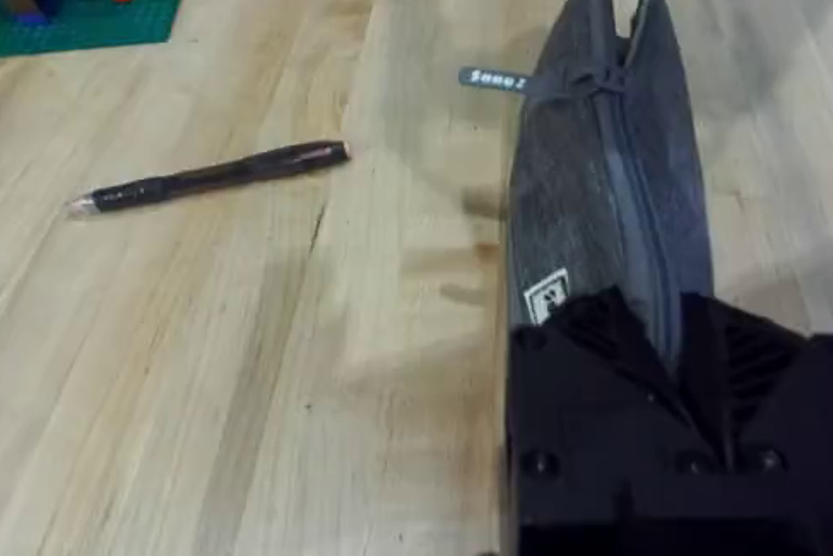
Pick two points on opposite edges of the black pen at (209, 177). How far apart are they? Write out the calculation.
Actual size: about 14.5 cm
Endpoints: (69, 206), (348, 150)
Size in the image = sqrt((348 - 69)^2 + (206 - 150)^2) = 285 px
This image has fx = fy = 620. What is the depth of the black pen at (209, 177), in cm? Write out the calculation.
Distance = focal length * actual size / size in the image = 620 * 14.5 / 285 = 31.5 cm
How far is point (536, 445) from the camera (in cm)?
11.7
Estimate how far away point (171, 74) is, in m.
0.386
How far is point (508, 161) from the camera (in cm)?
33.2
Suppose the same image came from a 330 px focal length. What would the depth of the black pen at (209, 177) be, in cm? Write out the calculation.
Distance = focal length * actual size / size in the image = 330 * 14.5 / 285 = 16.8 cm
